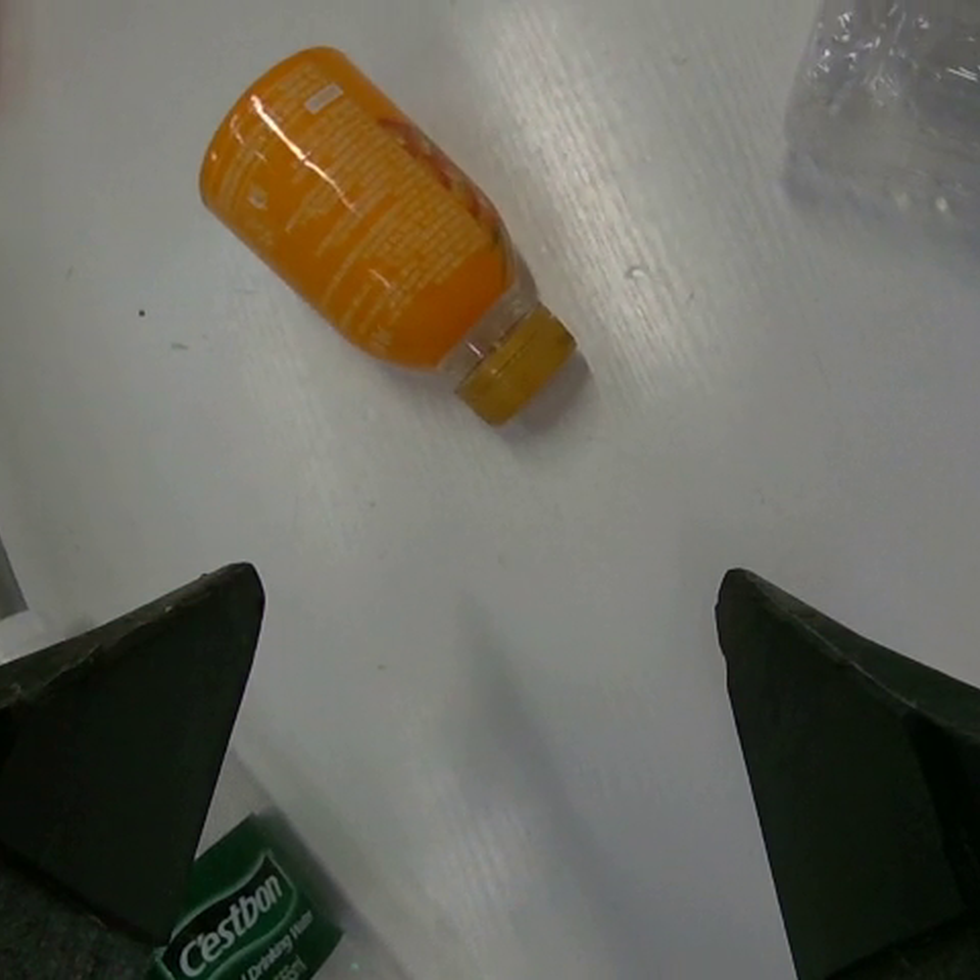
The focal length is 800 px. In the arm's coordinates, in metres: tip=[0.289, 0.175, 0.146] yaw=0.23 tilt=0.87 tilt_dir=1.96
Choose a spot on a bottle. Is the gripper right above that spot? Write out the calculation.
Bottle: at (323, 178)
Going straight down, the gripper lands at: (573, 534)
Gap right in the picture ≈ -0.060 m
Gap up in the picture ≈ 0.101 m
Picture right, in the arm's axes = (cos(yaw), sin(yaw)) = (cos(0.23), sin(0.23)) = (0.974, 0.228)
Picture up, in the arm's axes = (-sin(yaw), cos(yaw)) = (-0.228, 0.974)
Move = gap right × picture right + gap up × picture up = -0.060 × (0.974, 0.228) + 0.101 × (-0.228, 0.974) = (-0.081, 0.085) m
Target = tip + move = (0.289, 0.175) + (-0.081, 0.085) = (0.208, 0.260) m
Distance to move = √((-0.081)² + 0.085²) = 0.117 m
Lined up (within 0.02 m)? 0.117 ≥ 0.02, so no
